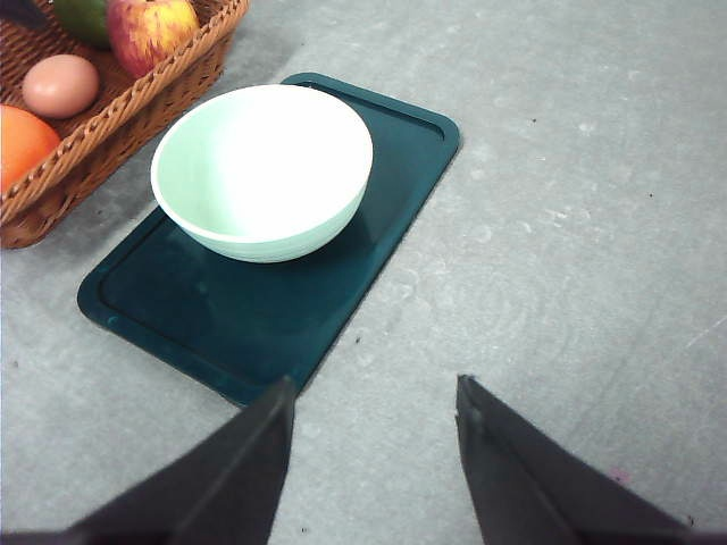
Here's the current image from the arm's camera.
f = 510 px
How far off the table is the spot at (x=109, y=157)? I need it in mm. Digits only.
19
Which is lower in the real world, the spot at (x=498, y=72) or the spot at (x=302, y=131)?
spot at (x=498, y=72)
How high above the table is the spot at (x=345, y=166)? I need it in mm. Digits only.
43
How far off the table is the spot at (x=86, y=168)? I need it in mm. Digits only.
27
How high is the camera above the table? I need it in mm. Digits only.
287
